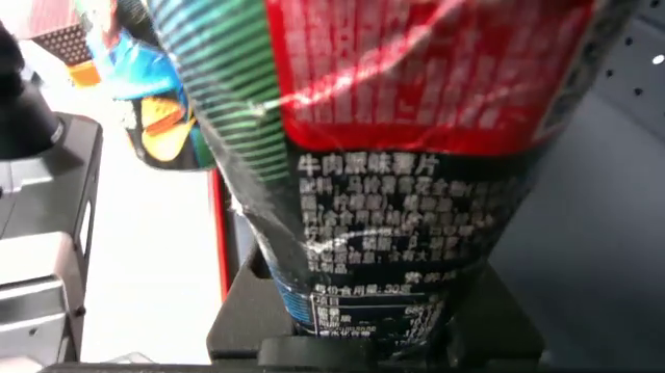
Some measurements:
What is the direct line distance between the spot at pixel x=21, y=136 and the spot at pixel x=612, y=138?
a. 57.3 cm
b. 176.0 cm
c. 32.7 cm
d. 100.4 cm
a. 57.3 cm
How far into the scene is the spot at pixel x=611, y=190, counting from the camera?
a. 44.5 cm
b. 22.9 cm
b. 22.9 cm
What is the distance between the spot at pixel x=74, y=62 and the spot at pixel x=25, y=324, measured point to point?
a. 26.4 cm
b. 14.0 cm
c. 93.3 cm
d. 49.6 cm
d. 49.6 cm
